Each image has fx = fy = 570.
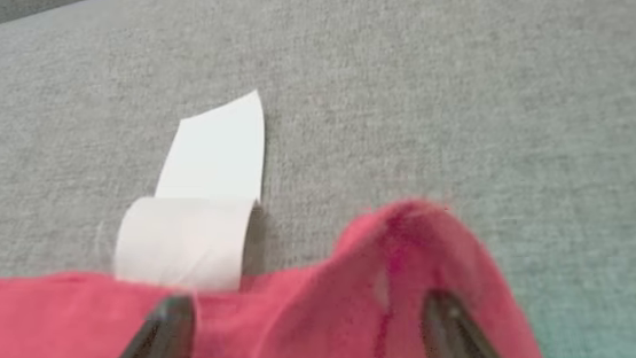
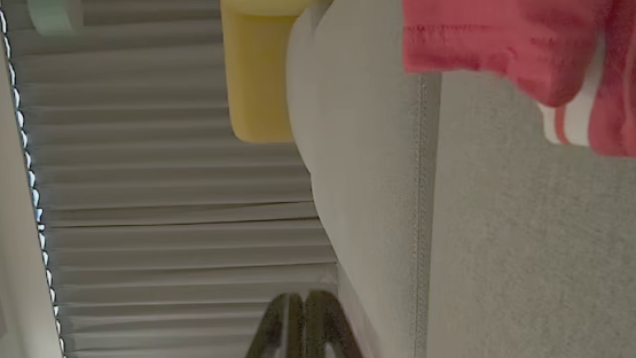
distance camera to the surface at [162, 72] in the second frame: 143.2 in.
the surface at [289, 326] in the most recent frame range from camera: 3.6 in.
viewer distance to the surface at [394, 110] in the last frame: 24.4 in.
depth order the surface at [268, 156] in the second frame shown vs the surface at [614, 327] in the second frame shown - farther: The surface at [268, 156] in the second frame shown.
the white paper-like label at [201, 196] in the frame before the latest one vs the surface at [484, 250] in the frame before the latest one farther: The white paper-like label at [201, 196] in the frame before the latest one.
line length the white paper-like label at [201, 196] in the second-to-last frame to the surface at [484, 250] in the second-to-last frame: 2.6 in.
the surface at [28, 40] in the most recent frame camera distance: 139.4 in.
